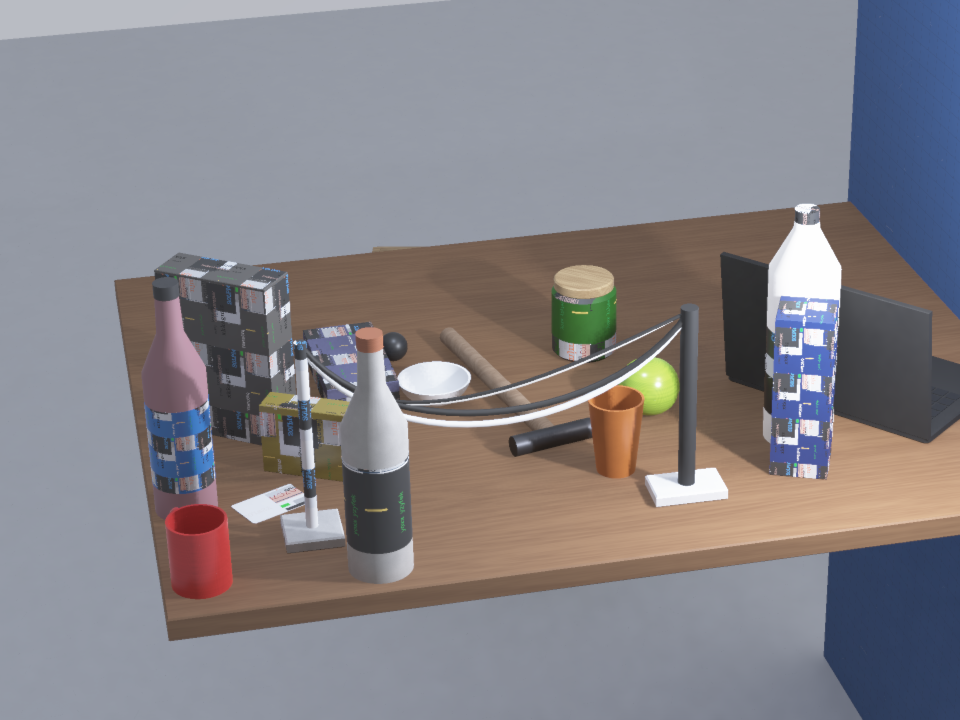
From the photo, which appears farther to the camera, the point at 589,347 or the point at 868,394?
the point at 589,347

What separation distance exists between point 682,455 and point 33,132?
3969mm

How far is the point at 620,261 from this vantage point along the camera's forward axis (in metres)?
3.369

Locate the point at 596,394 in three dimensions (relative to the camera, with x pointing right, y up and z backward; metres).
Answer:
(0.137, -0.041, -2.670)

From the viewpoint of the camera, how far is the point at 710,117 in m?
6.301

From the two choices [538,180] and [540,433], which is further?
[538,180]

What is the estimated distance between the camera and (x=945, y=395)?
2941mm

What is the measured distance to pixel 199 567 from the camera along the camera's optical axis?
2553 millimetres

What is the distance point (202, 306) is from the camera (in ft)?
9.296

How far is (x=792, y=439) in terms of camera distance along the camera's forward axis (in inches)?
108.75

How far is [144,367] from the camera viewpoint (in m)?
2.661

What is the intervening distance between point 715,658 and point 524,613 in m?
0.365

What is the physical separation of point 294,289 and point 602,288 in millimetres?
517

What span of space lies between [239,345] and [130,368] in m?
0.315

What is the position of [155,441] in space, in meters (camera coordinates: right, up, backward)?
(-0.385, -0.097, -2.683)

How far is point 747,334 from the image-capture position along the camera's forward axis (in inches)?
116.30
